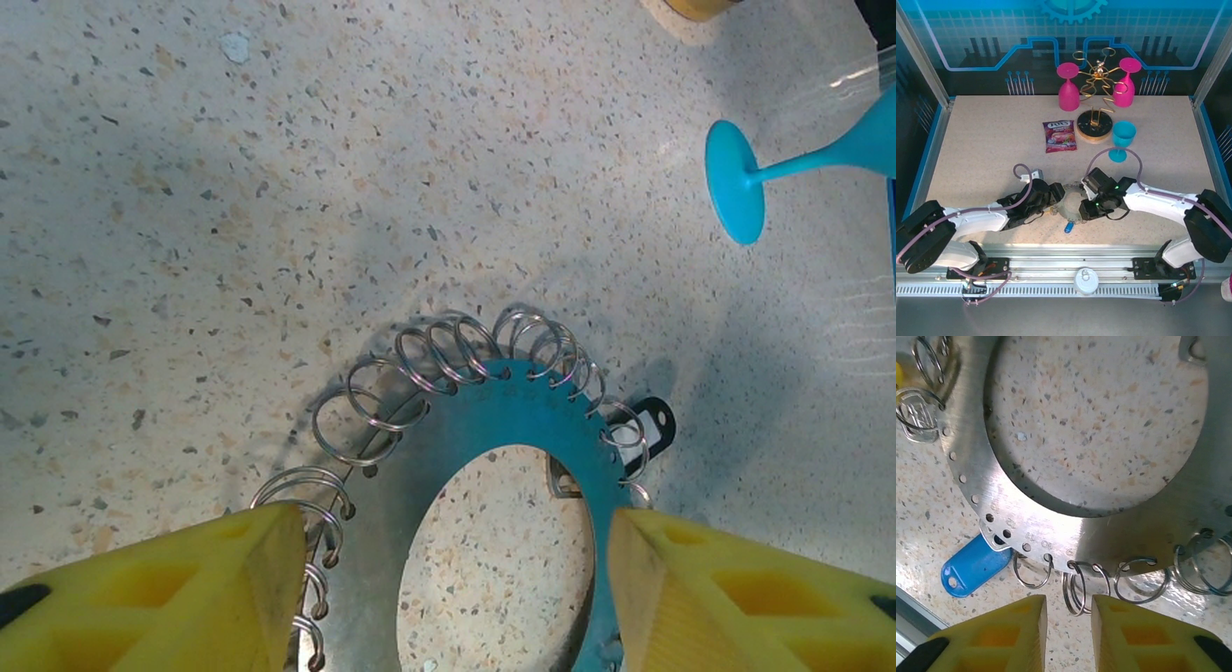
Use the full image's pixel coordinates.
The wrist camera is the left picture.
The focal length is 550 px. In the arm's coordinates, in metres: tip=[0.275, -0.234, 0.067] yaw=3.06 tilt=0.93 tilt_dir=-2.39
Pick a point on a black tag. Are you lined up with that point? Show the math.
Black tag: pixel (648, 417)
Going straight down, the gripper lands at: (308, 501)
Error right in the image ≈ 0.149 m
Error up in the image ≈ 0.022 m
Image right, in the arm's axes = (cos(yaw), sin(yaw)) = (cos(3.06), sin(3.06)) = (-0.997, 0.082)
Image up, in the arm's axes = (-sin(yaw), cos(yaw)) = (-0.082, -0.997)
Move = error right × image right + error up × image up = 0.149 × (-0.997, 0.082) + 0.022 × (-0.082, -0.997) = (-0.150, -0.010) m
Goal = tip + move = (0.275, -0.234) + (-0.150, -0.010) = (0.125, -0.244) m
Length of the move = √((-0.150)² + (-0.010)²) = 0.150 m
Lined up (within 0.02 m)? 0.150 ≥ 0.02, so no
